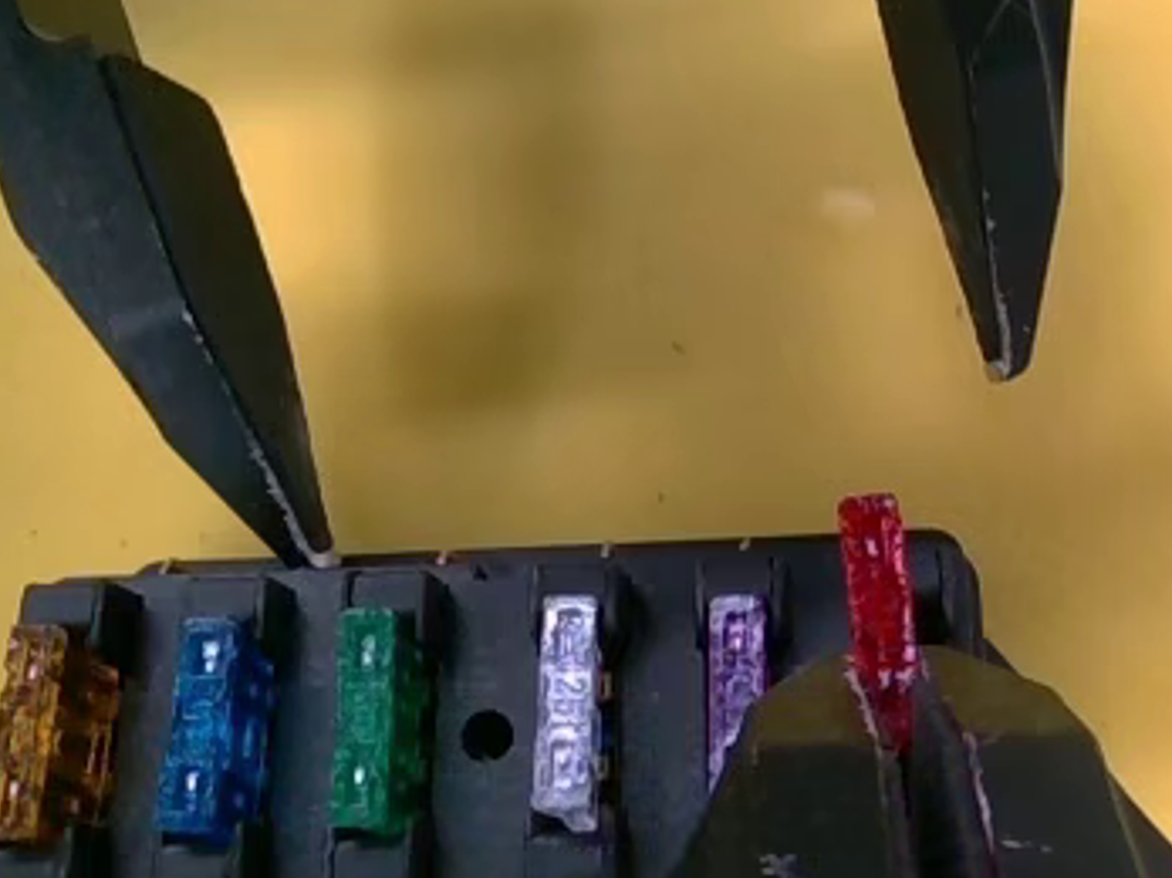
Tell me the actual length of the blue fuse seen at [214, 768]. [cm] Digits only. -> 1.9
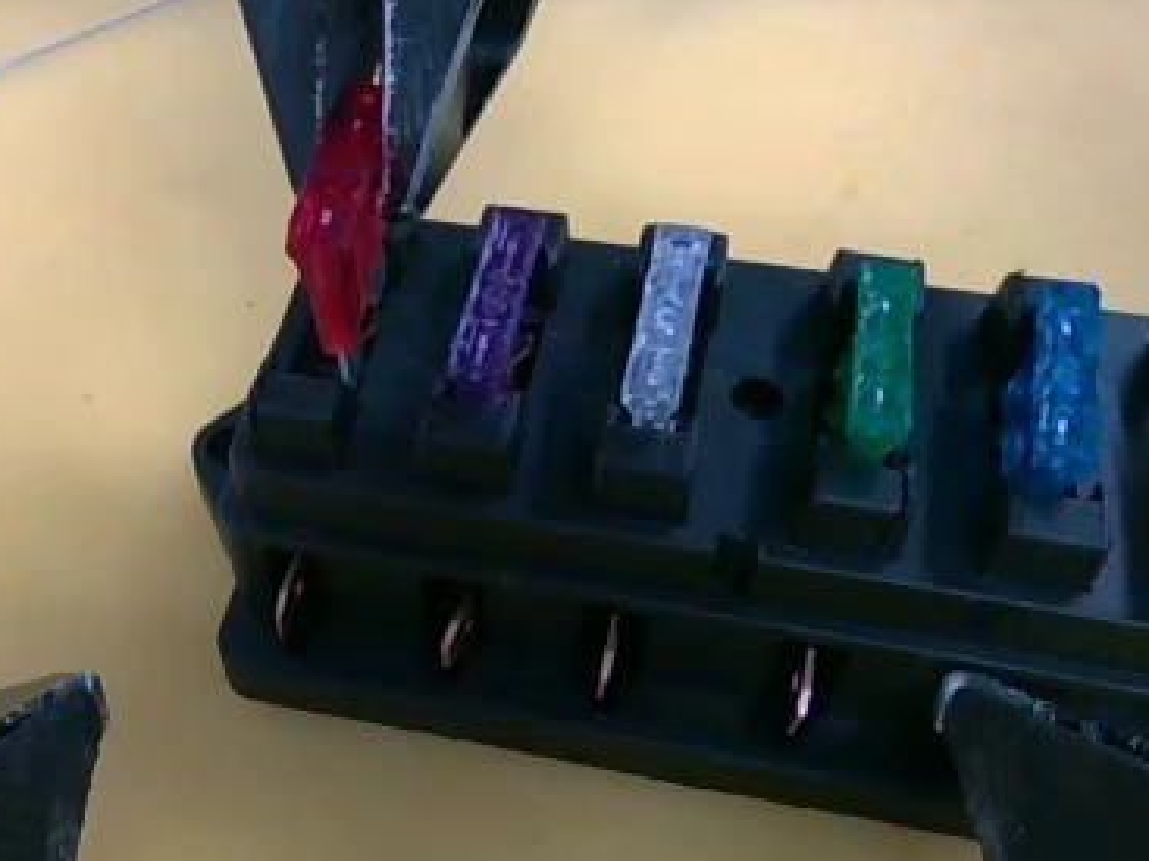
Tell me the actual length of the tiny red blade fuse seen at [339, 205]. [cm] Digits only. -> 1.9
